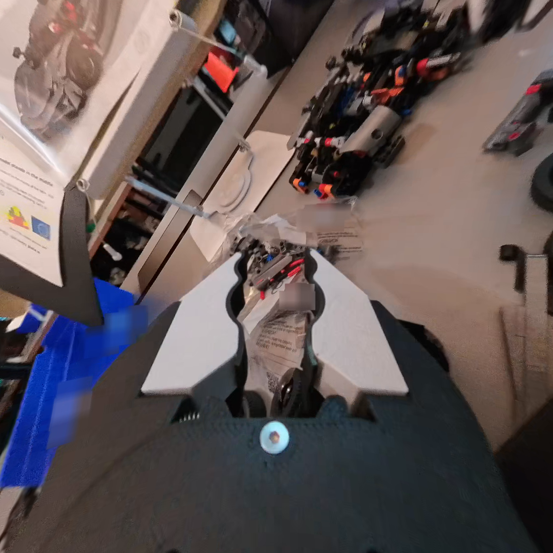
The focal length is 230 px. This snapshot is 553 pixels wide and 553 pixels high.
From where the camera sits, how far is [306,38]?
420 millimetres

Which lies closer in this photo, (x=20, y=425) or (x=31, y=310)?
(x=20, y=425)

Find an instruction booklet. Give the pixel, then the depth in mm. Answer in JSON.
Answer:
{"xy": [30, 119], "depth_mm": 251}

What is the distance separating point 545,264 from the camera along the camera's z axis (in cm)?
12.6

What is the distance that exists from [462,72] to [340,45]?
0.23m

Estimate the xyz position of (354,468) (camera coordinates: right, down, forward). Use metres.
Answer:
(0.015, 0.037, 0.045)

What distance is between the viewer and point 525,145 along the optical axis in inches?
6.11

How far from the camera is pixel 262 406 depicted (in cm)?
21.6

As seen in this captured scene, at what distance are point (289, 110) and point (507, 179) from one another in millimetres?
334

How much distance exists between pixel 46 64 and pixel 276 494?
15.71 inches

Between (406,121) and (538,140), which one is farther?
(406,121)

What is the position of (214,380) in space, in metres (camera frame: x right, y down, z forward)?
(-0.018, 0.030, 0.066)

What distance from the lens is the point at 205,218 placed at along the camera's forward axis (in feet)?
1.40

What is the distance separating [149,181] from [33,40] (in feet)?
3.78

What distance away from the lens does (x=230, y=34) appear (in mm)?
2887

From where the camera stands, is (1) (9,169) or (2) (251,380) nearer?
(2) (251,380)

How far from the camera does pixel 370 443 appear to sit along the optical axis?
48 millimetres

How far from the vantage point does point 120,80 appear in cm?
23.6
